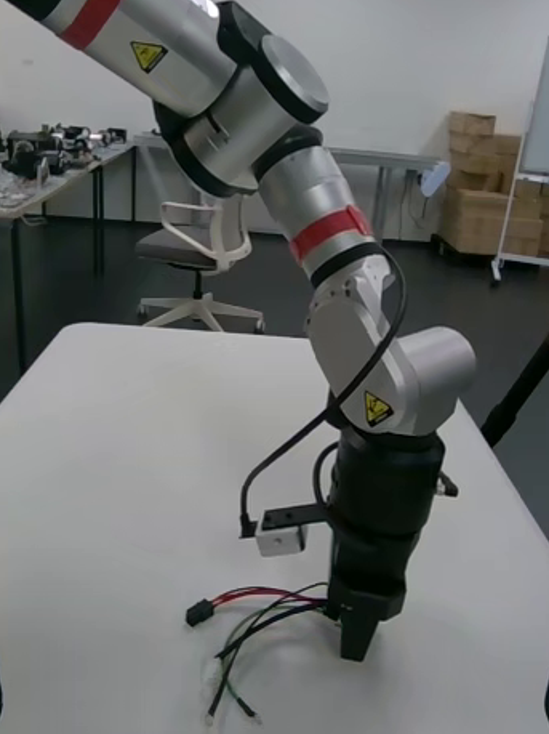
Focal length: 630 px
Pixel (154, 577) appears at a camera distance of 0.64 m.
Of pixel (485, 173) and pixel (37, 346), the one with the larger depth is pixel (485, 173).
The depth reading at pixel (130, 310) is 3.28 m.
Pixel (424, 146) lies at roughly 4.72 m from the camera.
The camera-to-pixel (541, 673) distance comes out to 0.56 m.
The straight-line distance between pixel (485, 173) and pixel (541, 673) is 4.49 m.
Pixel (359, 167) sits 4.83 m from the camera.
